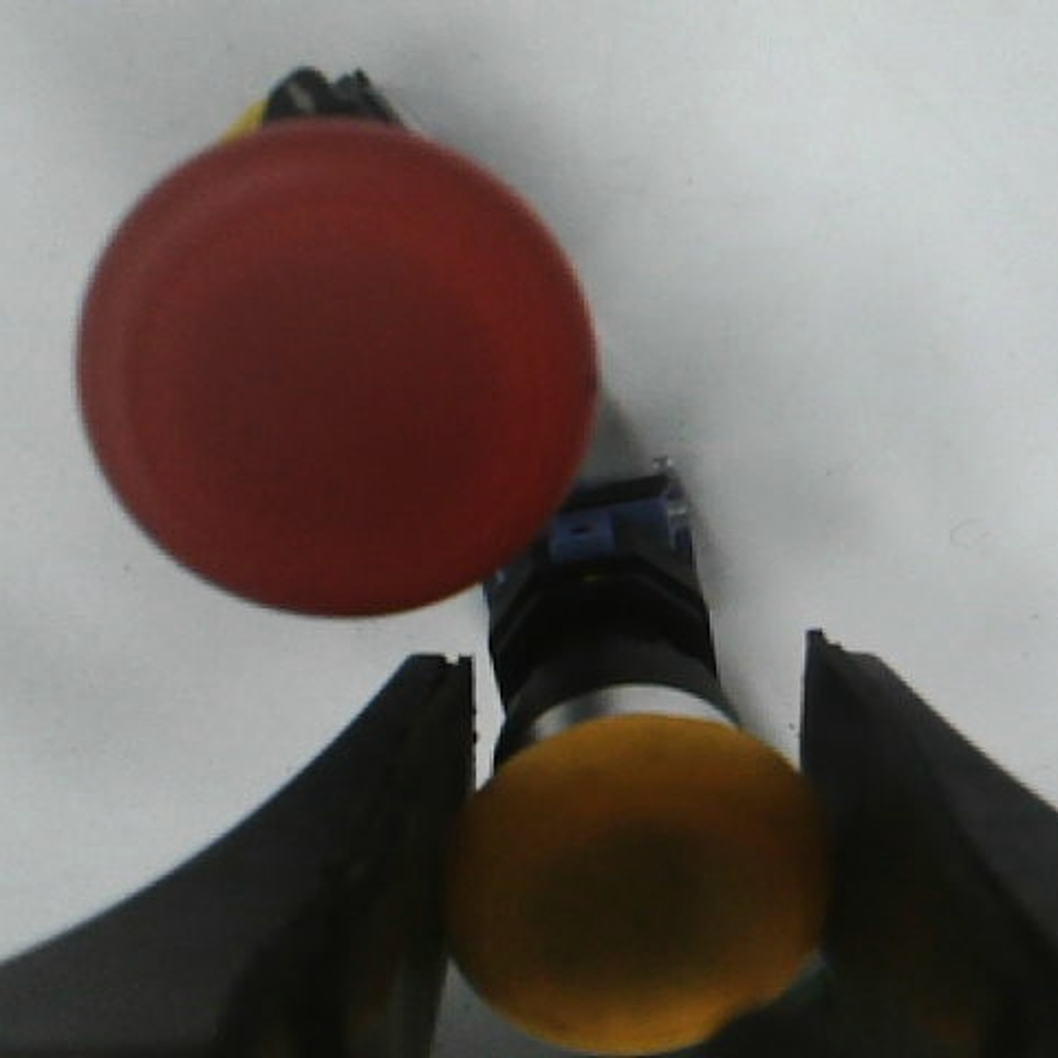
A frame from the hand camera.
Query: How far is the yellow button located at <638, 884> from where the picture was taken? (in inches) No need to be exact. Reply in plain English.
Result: The yellow button located at <638, 884> has a depth from the camera of 4 inches.
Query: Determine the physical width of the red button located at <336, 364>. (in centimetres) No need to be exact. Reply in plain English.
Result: Measured across, the red button located at <336, 364> comes to 4 centimetres.
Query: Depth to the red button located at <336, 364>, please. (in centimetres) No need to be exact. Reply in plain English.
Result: The estimated depth of the red button located at <336, 364> from the camera is 8 centimetres.
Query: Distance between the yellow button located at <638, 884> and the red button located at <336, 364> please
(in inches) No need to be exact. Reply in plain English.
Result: The red button located at <336, 364> lies at a distance from the yellow button located at <638, 884> of about 2 inches.
